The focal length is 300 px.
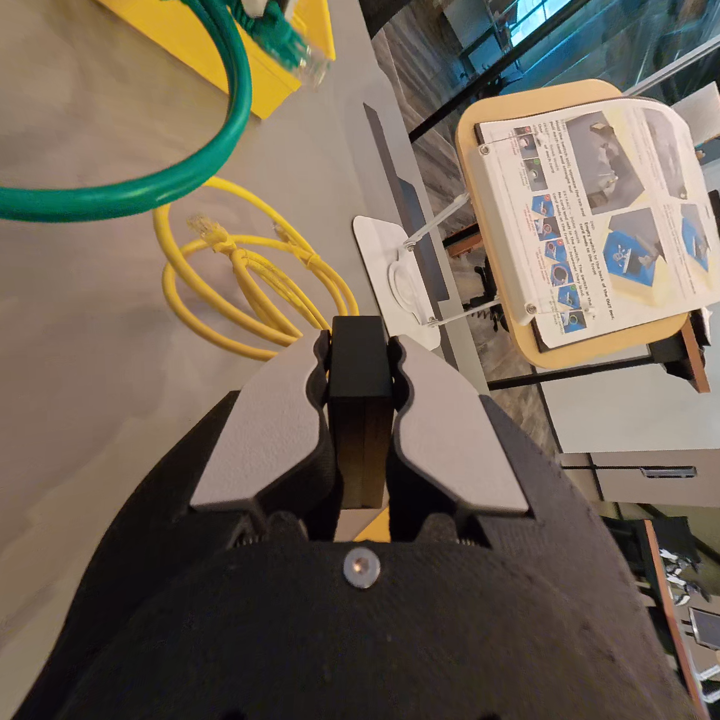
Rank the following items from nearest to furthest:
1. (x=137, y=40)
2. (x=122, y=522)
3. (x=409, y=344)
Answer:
(x=122, y=522)
(x=409, y=344)
(x=137, y=40)

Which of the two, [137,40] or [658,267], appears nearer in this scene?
[137,40]

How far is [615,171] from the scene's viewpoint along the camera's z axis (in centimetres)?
37.7

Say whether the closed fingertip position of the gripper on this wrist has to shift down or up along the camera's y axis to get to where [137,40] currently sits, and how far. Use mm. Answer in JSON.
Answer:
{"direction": "up", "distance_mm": 253}

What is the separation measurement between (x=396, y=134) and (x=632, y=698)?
80.0 centimetres

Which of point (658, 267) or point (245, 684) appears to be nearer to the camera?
point (245, 684)

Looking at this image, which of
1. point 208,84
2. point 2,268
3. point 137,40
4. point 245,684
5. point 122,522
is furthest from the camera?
point 208,84

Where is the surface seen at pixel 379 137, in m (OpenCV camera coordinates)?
(0.037, -0.423, 0.574)

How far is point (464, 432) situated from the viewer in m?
0.079

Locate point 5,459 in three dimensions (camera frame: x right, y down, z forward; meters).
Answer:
(-0.172, 0.048, 0.147)

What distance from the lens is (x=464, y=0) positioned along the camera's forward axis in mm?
4329

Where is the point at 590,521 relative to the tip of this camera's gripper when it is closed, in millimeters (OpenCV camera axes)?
(46, 42, -83)

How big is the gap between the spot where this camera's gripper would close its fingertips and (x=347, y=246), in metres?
0.302

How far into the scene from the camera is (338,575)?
49 mm

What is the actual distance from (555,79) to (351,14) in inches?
216.86

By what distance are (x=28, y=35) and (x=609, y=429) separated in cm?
521.5

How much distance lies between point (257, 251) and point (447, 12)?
21.992 ft

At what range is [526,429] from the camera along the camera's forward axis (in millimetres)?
3438

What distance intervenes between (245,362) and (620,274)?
0.445 meters

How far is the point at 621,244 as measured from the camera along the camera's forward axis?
37.2 centimetres

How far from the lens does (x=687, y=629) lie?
223.1cm

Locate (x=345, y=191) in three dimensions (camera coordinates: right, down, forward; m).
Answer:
(-0.020, -0.246, 0.440)

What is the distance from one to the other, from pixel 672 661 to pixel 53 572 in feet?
8.917

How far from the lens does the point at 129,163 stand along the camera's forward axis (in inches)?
8.74

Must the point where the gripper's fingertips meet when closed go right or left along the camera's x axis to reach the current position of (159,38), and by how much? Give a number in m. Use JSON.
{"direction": "left", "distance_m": 0.169}

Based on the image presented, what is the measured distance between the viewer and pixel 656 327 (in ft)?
1.228

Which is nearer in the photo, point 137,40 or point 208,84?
point 137,40
